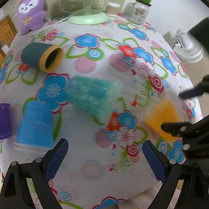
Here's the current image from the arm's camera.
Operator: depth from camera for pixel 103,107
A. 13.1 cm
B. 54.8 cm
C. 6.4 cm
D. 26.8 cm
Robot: A
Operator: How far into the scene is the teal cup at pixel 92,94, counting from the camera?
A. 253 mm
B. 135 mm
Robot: B
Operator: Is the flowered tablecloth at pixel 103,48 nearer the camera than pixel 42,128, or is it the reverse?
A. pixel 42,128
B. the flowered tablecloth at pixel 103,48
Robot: A
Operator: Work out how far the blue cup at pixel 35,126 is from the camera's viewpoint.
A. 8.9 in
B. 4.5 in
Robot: B
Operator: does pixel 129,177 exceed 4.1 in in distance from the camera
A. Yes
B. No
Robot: A
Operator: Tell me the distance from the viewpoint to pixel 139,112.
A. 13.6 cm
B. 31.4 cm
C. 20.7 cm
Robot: C
